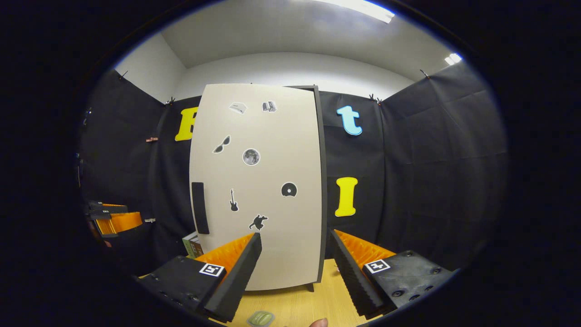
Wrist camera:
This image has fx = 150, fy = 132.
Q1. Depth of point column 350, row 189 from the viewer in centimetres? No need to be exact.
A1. The distance from the camera to point column 350, row 189 is 98 centimeters.

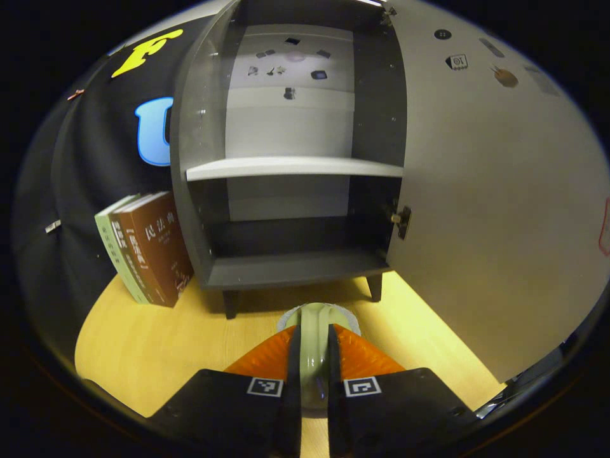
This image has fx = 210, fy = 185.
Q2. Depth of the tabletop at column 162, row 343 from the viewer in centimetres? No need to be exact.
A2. The distance from the camera to the tabletop at column 162, row 343 is 28 centimeters.

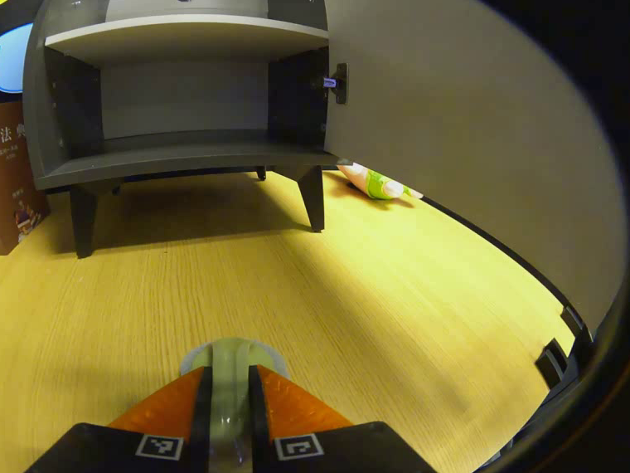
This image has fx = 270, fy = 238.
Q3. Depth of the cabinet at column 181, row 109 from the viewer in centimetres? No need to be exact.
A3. The distance from the camera to the cabinet at column 181, row 109 is 42 centimeters.

